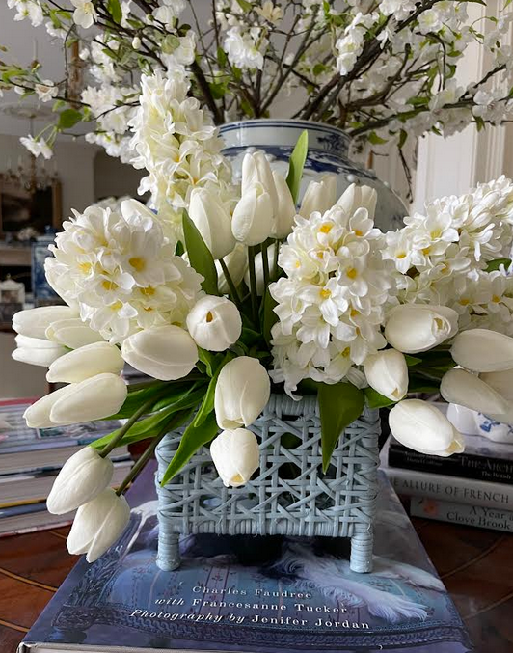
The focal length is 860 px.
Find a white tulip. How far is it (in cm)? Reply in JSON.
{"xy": [86, 364], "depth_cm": 57.6}
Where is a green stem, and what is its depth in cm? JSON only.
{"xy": [253, 285], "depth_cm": 64.2}
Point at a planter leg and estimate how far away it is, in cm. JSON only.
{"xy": [362, 551], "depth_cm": 68.0}
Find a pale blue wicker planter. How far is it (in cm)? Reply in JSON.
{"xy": [278, 485], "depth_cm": 66.5}
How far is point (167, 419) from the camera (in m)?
0.633
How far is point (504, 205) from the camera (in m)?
0.607
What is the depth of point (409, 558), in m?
0.711
